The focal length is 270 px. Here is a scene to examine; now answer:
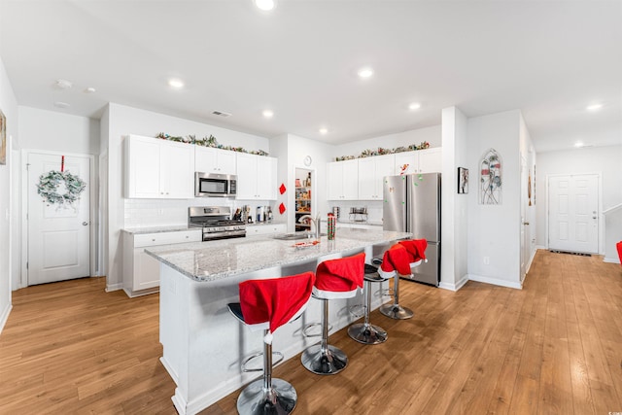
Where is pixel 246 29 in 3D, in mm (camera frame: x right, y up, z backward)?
(-529, 1455, -2209)

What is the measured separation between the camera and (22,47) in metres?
2.47

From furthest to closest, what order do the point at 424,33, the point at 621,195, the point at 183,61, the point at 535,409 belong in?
the point at 621,195
the point at 183,61
the point at 424,33
the point at 535,409

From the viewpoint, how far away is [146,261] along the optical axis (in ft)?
12.0

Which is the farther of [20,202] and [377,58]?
[20,202]

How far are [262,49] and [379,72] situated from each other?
1245mm

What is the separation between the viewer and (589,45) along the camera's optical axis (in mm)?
2395

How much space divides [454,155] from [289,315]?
3631 millimetres

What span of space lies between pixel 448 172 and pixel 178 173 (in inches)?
165

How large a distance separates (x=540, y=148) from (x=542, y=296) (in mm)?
4858

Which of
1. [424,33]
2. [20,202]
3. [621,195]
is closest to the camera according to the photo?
[424,33]

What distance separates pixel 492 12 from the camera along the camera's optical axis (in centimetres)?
199

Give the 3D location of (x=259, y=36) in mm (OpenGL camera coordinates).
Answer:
(-433, 1452, -2293)

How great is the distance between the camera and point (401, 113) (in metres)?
4.21

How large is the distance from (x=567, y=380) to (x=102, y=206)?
19.8 ft

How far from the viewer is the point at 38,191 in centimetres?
416

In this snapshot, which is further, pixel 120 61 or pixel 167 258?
pixel 120 61

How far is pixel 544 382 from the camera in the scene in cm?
202

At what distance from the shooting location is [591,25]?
7.01 feet

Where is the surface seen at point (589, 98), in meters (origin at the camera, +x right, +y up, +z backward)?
(3.73, 1.46, -3.61)

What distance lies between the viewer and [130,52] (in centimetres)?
257

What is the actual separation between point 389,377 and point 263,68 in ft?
10.1

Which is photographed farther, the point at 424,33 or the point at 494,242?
the point at 494,242
